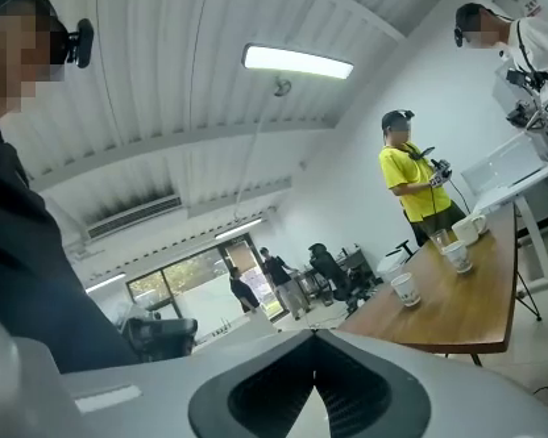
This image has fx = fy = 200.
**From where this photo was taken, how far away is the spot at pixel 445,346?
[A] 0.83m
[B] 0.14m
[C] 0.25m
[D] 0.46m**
C

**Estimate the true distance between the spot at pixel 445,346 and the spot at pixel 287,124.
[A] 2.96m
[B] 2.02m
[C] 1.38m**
A

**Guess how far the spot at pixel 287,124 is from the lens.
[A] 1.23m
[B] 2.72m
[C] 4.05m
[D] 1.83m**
B

